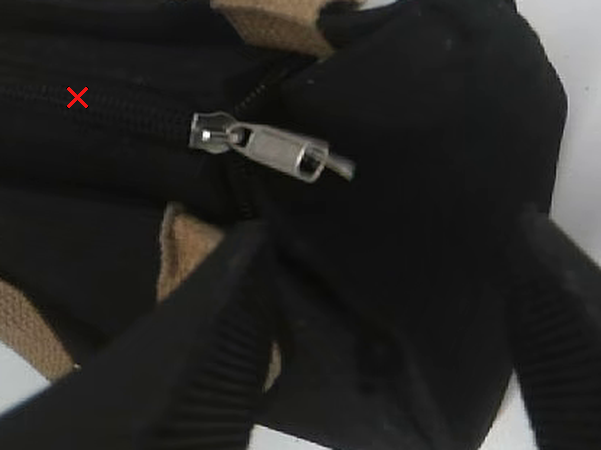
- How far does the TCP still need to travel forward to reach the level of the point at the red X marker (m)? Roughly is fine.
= 0.05
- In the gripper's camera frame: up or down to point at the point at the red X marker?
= up
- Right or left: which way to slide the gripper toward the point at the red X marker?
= left
